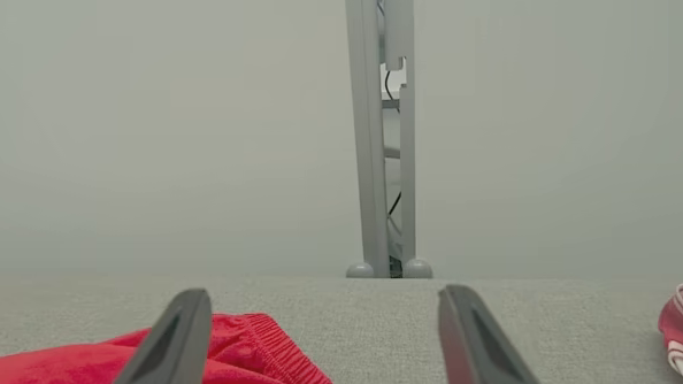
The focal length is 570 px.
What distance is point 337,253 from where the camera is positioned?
0.74m

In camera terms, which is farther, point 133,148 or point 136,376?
point 133,148

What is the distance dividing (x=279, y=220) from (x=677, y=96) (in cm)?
47.5

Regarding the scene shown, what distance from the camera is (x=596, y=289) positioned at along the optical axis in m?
0.41

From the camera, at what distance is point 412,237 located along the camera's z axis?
737 millimetres

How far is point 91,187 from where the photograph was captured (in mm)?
733

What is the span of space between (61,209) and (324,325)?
0.53 meters

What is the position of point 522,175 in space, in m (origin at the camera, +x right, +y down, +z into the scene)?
(0.213, -0.019, 0.684)

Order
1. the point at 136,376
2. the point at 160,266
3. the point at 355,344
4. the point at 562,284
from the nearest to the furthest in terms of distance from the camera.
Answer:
the point at 136,376 → the point at 355,344 → the point at 562,284 → the point at 160,266

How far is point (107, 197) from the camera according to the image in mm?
737

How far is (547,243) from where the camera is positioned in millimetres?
708

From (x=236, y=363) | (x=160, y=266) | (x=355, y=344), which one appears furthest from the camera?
(x=160, y=266)

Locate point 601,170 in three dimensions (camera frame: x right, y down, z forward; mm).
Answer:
(298, -24, 665)

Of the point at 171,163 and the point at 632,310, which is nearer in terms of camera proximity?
the point at 632,310

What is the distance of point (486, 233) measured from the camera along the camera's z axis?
0.72 metres

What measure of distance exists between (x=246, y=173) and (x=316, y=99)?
0.426ft

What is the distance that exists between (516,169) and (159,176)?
44.3cm

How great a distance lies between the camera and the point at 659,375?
1.000ft

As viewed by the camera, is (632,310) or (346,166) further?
(346,166)

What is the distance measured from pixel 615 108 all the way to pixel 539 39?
0.375 feet

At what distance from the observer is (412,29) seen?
64.5 centimetres

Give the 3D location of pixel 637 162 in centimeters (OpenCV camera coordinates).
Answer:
(33.3, -3.2, 65.4)

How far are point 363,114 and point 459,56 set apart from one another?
126 mm
